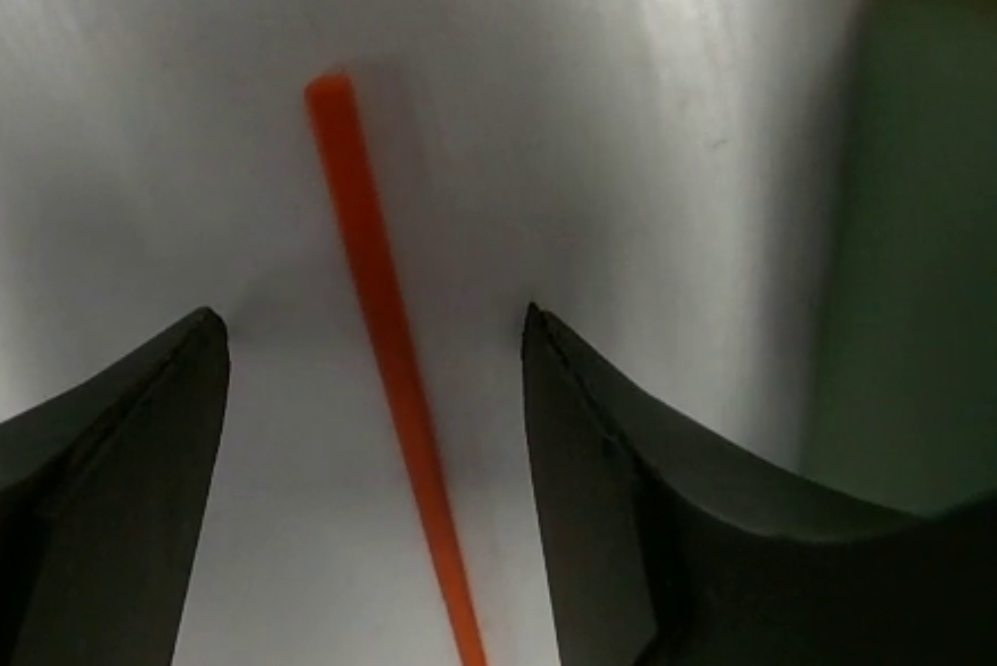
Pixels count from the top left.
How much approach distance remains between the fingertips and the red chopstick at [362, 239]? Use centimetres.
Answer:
0.8
